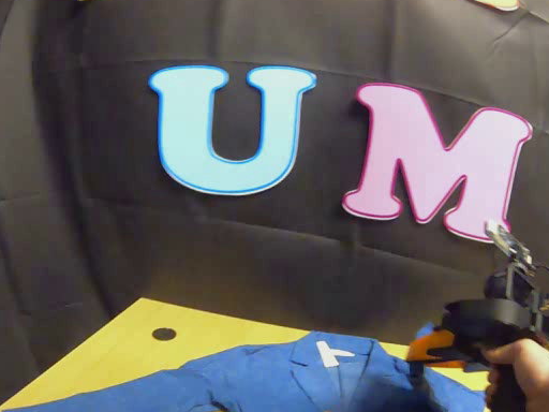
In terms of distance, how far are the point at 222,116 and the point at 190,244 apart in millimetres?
319

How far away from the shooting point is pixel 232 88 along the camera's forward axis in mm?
626

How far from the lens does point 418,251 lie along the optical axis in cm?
62.5

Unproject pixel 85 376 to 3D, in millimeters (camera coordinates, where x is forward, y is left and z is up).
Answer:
(483, 347, -340)

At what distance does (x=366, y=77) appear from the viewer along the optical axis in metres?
0.58

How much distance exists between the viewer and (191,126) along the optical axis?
658 millimetres

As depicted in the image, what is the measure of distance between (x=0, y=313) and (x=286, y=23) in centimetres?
101.0

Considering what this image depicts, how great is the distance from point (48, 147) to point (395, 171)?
31.37 inches

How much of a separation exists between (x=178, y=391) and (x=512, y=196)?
73.6cm

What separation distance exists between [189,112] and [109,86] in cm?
21.5

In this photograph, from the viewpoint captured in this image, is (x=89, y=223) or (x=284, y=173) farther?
(x=89, y=223)

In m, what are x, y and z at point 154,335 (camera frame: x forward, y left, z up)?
(0.654, 0.257, -0.310)

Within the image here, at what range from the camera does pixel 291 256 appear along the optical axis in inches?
27.07

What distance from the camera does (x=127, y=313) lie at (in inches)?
28.74

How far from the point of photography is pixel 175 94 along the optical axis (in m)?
0.65

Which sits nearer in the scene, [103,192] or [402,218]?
[402,218]

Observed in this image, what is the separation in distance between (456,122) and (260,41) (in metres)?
0.39

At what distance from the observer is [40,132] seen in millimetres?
710

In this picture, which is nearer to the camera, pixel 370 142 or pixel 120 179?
pixel 370 142

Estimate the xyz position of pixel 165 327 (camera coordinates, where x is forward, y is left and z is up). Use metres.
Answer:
(0.693, 0.244, -0.304)

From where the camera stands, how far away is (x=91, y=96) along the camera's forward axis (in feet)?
2.23
